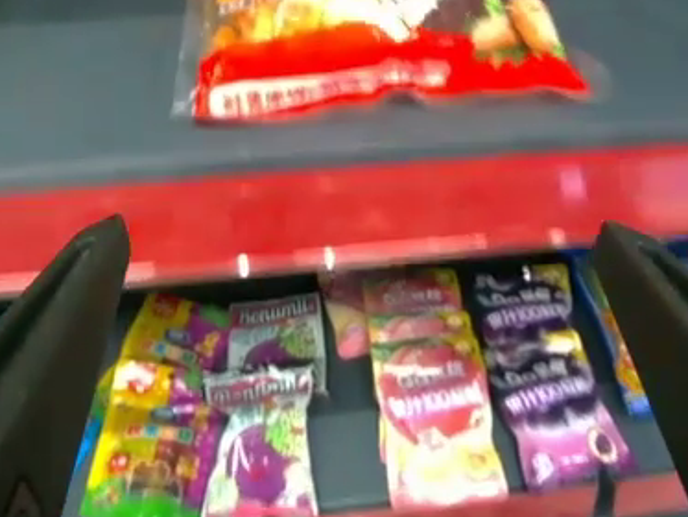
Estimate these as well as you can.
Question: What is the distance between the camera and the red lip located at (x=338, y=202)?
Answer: ~0.249 m

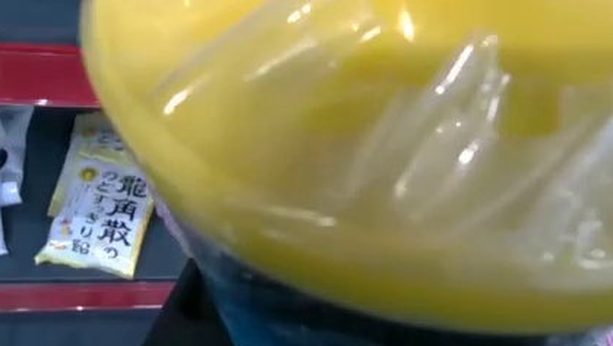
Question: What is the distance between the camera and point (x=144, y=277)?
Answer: ~0.660 m

